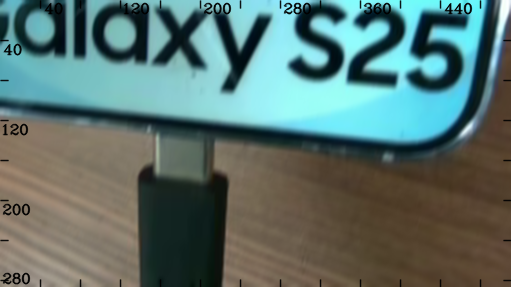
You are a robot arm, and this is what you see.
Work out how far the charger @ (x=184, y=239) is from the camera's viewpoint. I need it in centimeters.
8.4
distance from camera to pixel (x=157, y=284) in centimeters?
8.6
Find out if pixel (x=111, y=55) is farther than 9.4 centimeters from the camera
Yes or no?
No
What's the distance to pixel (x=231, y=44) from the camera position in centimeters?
7.1
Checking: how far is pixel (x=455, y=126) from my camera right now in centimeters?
7.2
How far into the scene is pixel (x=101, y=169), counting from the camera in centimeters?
30.0
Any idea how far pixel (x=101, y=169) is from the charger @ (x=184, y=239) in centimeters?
22.8
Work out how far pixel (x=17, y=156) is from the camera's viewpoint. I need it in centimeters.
32.0
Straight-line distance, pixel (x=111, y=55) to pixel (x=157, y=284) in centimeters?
3.5
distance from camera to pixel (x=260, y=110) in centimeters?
7.3
